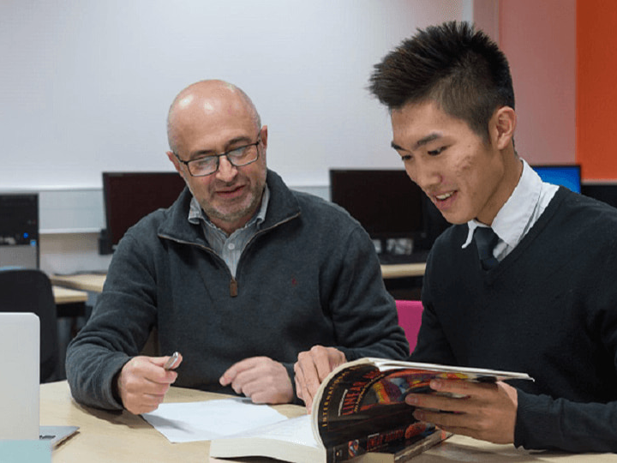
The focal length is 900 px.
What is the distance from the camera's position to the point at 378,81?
1435 mm

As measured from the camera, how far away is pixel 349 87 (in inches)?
205

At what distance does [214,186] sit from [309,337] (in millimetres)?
388

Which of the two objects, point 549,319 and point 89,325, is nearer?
point 549,319

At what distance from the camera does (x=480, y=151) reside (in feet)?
4.63

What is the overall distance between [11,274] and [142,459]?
7.02 ft

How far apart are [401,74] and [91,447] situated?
2.48 ft

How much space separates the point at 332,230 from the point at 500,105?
2.07 ft

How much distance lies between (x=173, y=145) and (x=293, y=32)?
3209mm

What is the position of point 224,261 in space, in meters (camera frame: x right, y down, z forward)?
(-0.18, 0.07, 1.95)

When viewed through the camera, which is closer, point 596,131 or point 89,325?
point 89,325

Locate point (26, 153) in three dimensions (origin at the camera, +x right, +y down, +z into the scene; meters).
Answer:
(-1.34, -0.37, 4.26)

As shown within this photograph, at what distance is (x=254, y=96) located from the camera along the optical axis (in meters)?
4.88

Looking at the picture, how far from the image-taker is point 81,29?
4.40 metres

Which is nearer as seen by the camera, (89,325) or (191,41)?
(89,325)

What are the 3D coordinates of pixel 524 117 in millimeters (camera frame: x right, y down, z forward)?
(1391, -733, 5771)

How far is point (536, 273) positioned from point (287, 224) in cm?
70

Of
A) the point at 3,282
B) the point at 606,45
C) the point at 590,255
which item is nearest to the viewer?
the point at 590,255

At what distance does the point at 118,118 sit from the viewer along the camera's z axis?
4.50 meters

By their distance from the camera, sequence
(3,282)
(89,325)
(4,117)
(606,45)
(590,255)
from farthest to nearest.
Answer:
(606,45) > (4,117) > (3,282) > (89,325) > (590,255)

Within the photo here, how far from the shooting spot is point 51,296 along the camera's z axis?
3.44m

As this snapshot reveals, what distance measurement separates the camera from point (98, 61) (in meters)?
4.45

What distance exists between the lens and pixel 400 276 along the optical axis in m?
4.47
